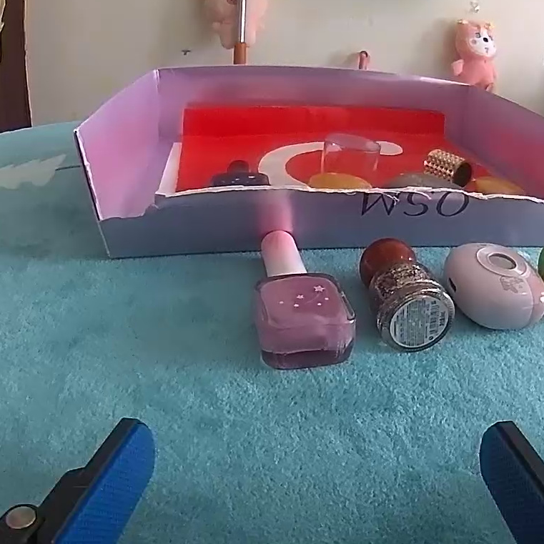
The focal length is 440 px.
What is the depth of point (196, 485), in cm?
11.7
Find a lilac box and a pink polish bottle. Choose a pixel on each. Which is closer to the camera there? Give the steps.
Lilac box: pixel (129, 139), depth: about 26.1 cm
Pink polish bottle: pixel (304, 317), depth: about 15.6 cm
Compare the depths: 15.6 < 26.1
Closer to the camera: pink polish bottle
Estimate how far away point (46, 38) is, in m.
0.981
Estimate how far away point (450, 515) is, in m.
0.115
